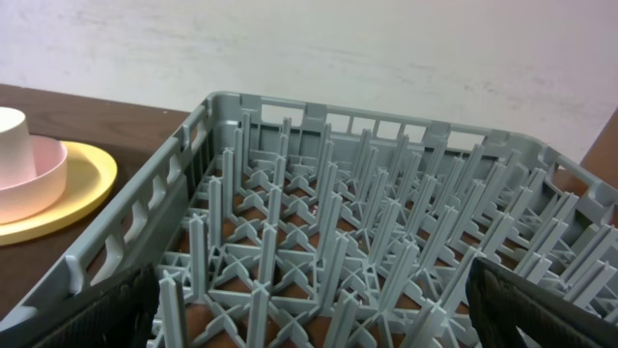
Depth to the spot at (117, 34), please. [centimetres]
About 53.8 cm
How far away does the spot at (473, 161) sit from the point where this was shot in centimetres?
About 43.4 cm
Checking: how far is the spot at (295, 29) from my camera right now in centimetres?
About 51.7 cm
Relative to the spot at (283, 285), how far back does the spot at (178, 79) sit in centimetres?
About 29.5 cm
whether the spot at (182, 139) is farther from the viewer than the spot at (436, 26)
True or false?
False
